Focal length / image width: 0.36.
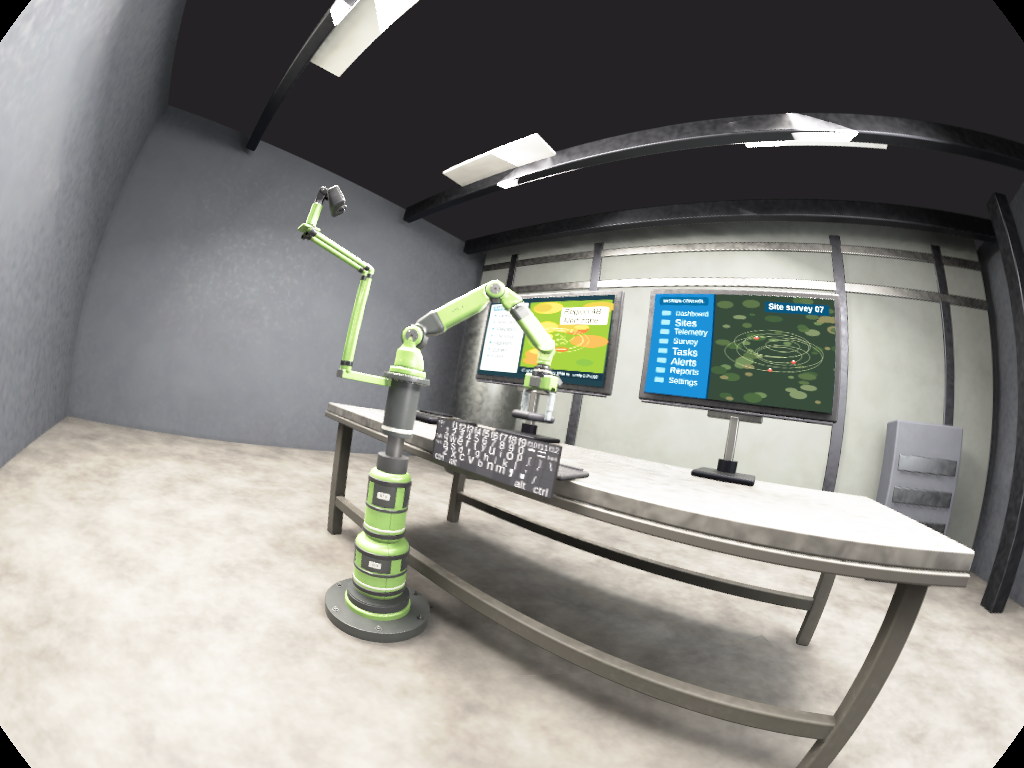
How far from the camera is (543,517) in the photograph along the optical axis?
3.09m

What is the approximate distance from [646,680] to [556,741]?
1.006 feet

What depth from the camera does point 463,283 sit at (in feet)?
17.53

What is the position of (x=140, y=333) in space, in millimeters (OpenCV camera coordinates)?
(-3464, -471, 2195)

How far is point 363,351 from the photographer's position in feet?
13.84

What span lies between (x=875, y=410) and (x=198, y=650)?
4333 mm

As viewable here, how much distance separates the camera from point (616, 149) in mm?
2432

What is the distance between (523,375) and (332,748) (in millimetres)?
1934

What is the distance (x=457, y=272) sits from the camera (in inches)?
205.87

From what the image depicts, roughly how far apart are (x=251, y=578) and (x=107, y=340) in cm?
300.7

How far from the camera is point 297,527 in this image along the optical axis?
1.75 meters

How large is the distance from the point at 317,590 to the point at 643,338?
3501 mm

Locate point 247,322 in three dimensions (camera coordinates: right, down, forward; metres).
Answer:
(-2.702, -0.628, 3.089)

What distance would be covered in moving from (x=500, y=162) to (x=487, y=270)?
224.4 cm

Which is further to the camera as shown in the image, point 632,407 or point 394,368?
point 632,407

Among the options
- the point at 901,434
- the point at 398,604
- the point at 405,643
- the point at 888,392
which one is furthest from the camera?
the point at 888,392

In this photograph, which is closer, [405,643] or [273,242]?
[405,643]

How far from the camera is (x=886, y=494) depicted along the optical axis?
1.66 m

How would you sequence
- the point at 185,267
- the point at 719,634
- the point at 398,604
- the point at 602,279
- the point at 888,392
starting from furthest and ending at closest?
the point at 602,279 → the point at 185,267 → the point at 888,392 → the point at 719,634 → the point at 398,604

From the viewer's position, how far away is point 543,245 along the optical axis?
15.360 feet

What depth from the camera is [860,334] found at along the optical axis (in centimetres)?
223.7

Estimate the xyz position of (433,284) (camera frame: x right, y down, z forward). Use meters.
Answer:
(-1.084, -1.374, 4.923)

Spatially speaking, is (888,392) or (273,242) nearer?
(888,392)
